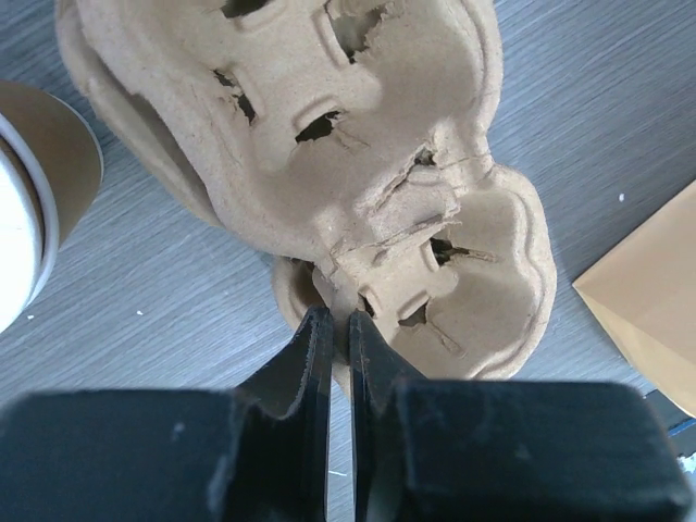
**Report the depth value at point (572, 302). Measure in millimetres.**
about 303 millimetres

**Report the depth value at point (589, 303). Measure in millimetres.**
about 292 millimetres

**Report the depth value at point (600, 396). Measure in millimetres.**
about 34 millimetres

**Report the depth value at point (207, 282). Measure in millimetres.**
about 244 millimetres

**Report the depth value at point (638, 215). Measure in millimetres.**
about 284 millimetres

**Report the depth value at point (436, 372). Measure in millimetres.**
about 196 millimetres

